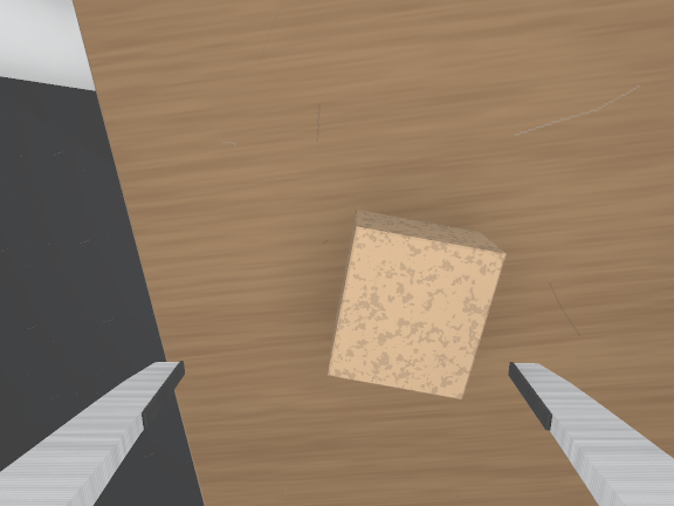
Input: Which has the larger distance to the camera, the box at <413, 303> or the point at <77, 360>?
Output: point at <77, 360>
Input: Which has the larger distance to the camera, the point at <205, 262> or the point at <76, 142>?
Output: point at <76, 142>
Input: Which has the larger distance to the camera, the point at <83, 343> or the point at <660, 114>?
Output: point at <83, 343>
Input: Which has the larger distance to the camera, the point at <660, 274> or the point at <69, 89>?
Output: point at <69, 89>
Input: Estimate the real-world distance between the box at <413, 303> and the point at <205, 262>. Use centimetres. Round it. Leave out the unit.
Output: 10
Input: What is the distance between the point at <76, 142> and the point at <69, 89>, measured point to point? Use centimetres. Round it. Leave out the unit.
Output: 13
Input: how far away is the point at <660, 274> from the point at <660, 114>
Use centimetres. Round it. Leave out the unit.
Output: 7
